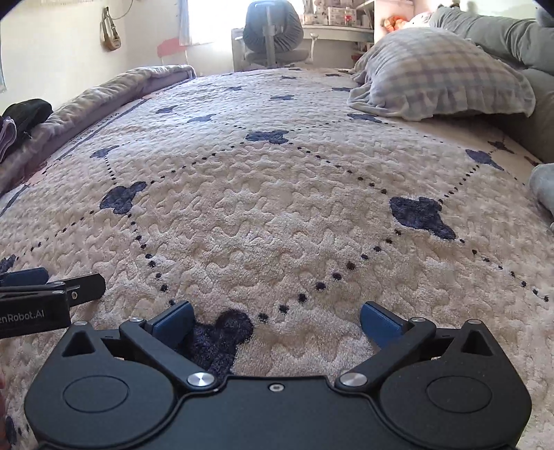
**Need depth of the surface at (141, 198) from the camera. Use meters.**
Its depth is about 0.255 meters.

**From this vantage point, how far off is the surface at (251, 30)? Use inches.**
It's about 49.8 inches away.

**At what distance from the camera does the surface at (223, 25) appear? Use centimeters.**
It's 184.9 centimeters away.

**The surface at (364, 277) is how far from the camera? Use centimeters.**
About 16.4 centimeters.

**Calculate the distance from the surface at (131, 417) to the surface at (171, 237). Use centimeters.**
18.2 centimeters

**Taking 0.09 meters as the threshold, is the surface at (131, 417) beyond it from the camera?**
no

